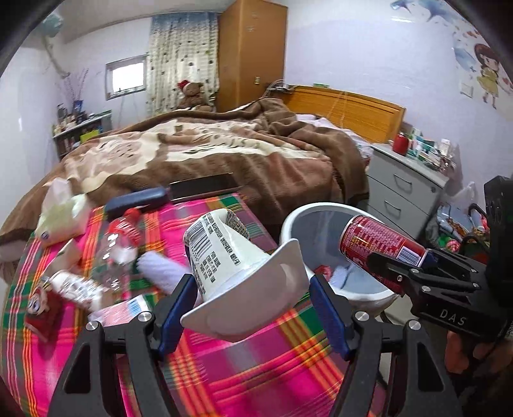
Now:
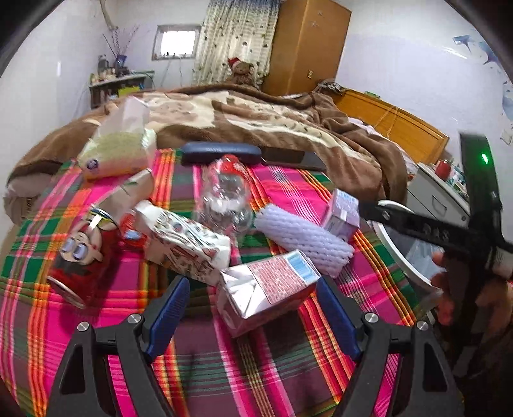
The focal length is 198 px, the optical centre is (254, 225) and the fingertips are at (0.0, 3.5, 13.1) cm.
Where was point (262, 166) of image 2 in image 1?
[169, 206]
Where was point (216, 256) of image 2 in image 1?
[92, 303]
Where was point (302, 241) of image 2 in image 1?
[166, 281]
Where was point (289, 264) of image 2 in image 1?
[128, 306]
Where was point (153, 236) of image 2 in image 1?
[60, 294]
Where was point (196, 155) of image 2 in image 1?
[115, 210]
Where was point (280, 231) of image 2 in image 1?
[152, 275]
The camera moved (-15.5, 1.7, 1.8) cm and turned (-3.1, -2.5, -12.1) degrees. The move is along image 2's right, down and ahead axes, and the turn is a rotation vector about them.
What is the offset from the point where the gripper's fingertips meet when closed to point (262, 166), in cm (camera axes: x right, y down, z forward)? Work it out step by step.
In image 1: (169, 206)
Lens distortion: too large to triangulate
Depth ≈ 35.6 cm
Right of the camera ≈ 1.5 cm
Down from the camera ≈ -10.9 cm
Offset = (right, down, depth) - fingertips = (1.5, -10.9, 35.6) - (0.0, 3.5, 13.1) = (1.5, -14.4, 22.5) cm
If I closed now, would that point be between the fingertips? no
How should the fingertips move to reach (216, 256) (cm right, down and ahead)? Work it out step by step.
In image 1: (92, 303)
Lens distortion: too large to triangulate
Depth ≈ 13.9 cm
Right of the camera = (x - centre x) * depth / focal length = (216 - 254) * 13.9 / 198 = -2.7 cm
Down from the camera = (y - centre y) * depth / focal length = (256 - 225) * 13.9 / 198 = 2.2 cm
Offset = (right, down, depth) - fingertips = (-2.7, 2.2, 13.9) - (0.0, 3.5, 13.1) = (-2.7, -1.3, 0.8) cm
If I closed now, would that point be between the fingertips? maybe
